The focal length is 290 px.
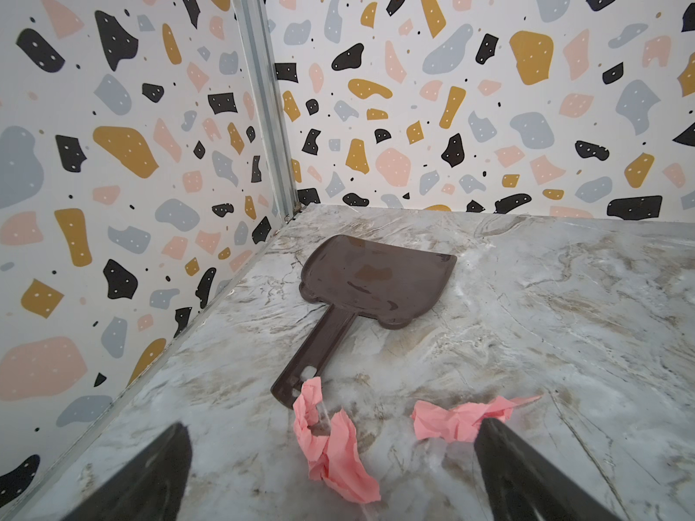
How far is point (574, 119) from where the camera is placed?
400mm

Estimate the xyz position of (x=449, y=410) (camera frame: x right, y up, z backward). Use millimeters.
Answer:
(69, -96, -199)

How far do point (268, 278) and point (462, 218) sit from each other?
0.295 metres

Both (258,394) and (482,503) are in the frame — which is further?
(258,394)

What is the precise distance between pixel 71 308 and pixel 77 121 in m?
0.158

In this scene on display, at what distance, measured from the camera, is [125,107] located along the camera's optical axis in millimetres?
293

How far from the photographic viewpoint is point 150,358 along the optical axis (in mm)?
332

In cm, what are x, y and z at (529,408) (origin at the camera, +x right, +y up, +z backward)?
(12.9, -9.9, -21.2)

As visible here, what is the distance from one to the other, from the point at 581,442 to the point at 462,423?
79 mm

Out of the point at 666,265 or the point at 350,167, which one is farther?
the point at 350,167

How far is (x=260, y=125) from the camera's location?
48.9cm

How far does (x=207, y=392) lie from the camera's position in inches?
9.49

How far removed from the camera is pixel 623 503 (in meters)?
0.165

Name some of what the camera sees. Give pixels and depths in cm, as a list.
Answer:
- pink scrap (331, 446): 18.4 cm
- brown dustpan (372, 280): 33.1 cm

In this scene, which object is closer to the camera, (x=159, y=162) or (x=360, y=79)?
(x=159, y=162)

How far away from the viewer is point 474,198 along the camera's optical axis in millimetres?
482

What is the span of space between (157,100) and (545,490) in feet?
1.385

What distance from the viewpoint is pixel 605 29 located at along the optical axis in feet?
1.163
